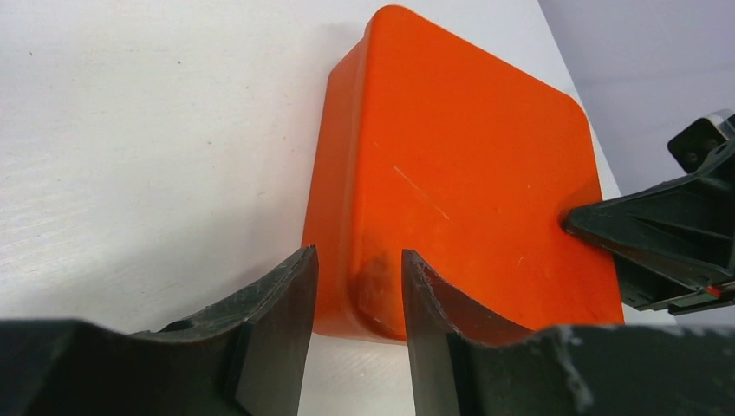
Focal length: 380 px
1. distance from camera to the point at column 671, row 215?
221 mm
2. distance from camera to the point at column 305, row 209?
220 mm
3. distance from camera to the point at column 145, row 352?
41 mm
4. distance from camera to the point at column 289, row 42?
246 mm
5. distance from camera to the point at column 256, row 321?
75 mm
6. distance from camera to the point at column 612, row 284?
246 mm
